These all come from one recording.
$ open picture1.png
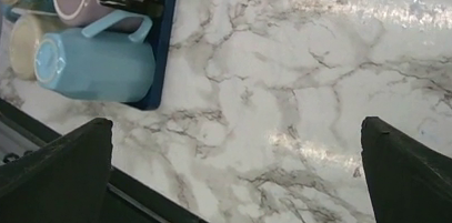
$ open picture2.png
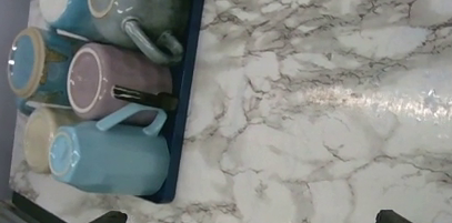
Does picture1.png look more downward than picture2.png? yes
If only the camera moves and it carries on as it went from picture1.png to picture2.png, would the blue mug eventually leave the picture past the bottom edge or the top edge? the bottom edge
